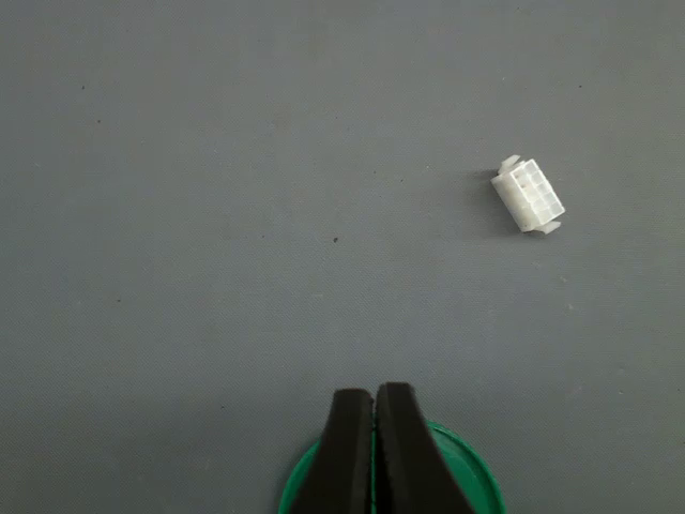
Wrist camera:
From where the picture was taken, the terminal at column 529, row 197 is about 23.7 cm away.
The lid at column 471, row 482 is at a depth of 25.4 cm.
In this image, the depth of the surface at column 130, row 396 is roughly 25.8 cm.
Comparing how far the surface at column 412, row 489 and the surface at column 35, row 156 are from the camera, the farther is the surface at column 35, row 156.
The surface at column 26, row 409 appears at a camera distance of 25.8 cm.
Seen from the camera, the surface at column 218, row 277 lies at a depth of 25.8 cm.
